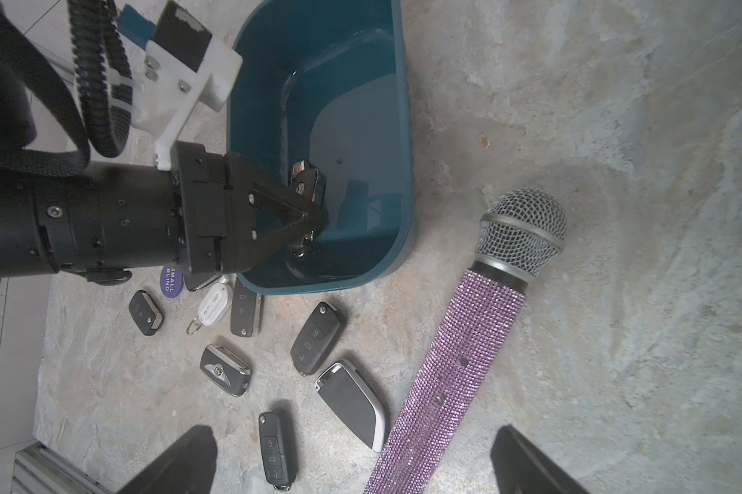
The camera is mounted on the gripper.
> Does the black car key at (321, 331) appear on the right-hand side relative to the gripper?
No
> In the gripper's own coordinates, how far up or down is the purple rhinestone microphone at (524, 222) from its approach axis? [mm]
It's 35 mm up in the gripper's frame.
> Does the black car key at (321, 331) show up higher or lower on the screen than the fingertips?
The black car key at (321, 331) is higher in the picture.
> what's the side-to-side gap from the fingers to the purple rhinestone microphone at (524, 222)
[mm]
It's 100 mm to the right.
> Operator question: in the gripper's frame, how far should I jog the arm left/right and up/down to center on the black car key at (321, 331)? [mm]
It's 30 mm to the left and 79 mm down in the gripper's frame.
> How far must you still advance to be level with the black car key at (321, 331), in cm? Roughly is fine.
Looks like 15 cm.
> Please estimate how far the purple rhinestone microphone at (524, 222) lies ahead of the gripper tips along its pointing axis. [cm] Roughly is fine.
Approximately 10 cm.
